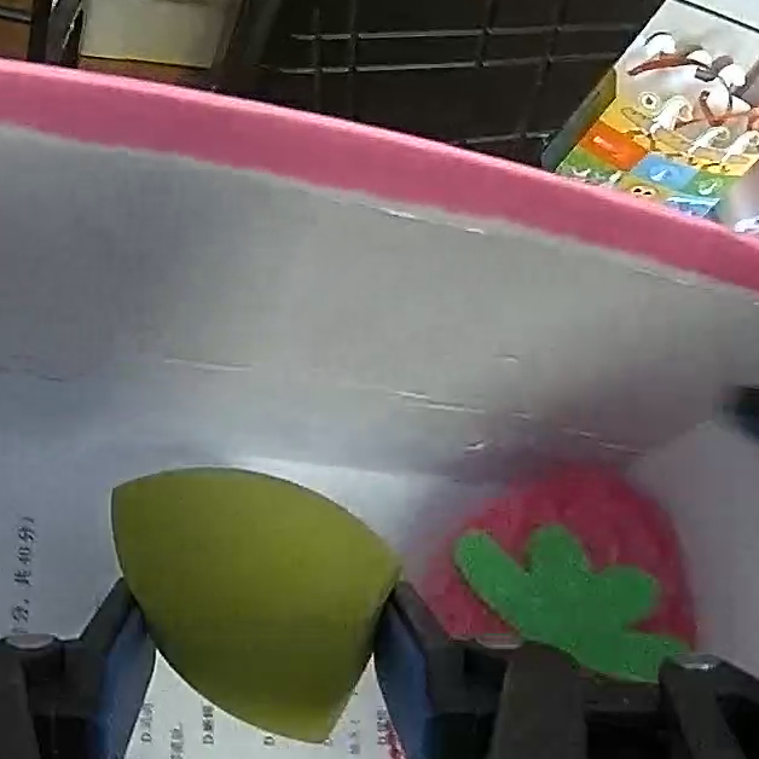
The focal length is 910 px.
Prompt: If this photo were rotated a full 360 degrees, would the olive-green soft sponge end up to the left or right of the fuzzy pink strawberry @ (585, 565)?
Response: left

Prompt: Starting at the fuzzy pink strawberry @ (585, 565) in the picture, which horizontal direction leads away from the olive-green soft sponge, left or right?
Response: right

